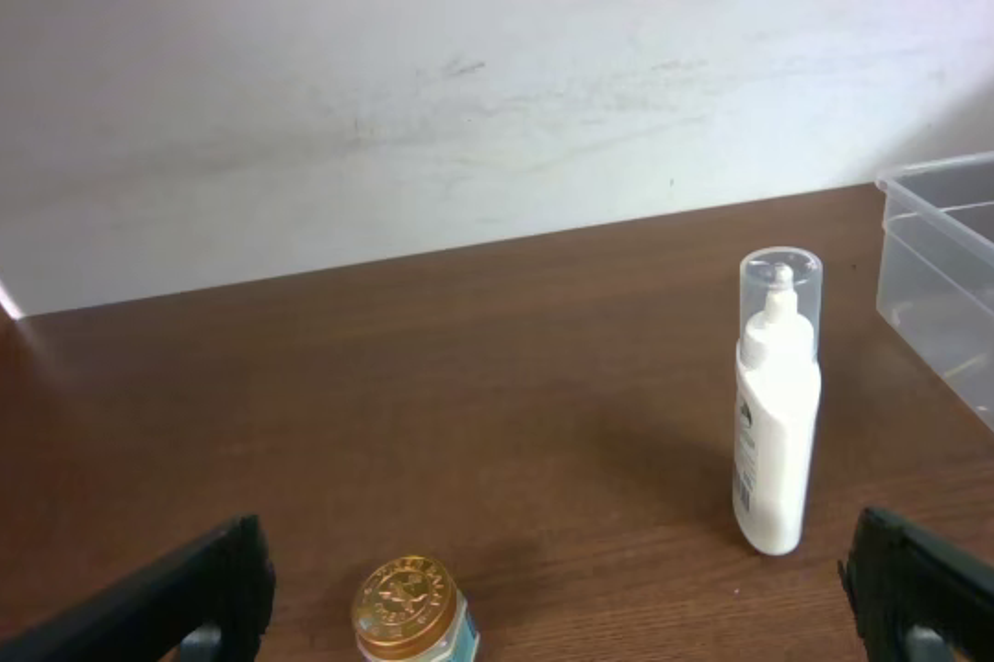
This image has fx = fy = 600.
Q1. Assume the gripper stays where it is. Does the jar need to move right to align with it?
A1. Yep

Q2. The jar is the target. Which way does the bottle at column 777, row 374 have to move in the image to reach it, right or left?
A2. Left

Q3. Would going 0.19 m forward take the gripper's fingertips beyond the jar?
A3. Yep

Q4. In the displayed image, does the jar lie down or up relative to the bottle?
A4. Down

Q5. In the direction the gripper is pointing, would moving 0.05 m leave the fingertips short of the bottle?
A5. Yep

